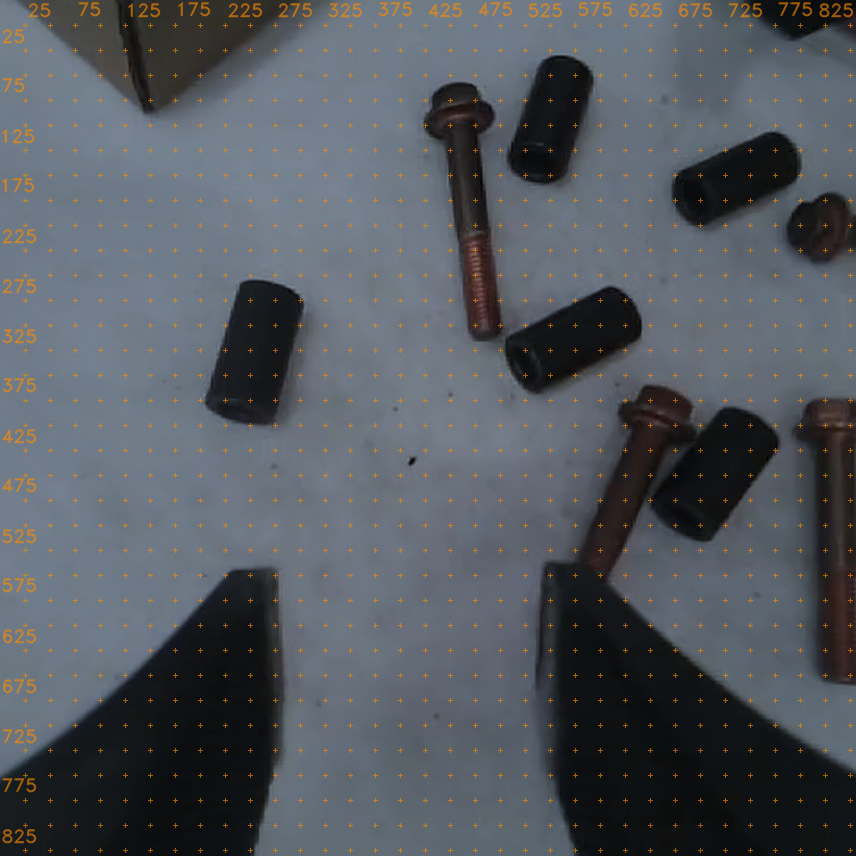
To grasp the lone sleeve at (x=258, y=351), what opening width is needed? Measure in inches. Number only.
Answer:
0.7
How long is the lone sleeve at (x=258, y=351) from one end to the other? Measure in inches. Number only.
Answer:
1.4
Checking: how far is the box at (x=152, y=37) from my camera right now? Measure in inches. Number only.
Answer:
8.7
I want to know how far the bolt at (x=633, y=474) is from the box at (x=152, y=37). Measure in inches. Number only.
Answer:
6.4
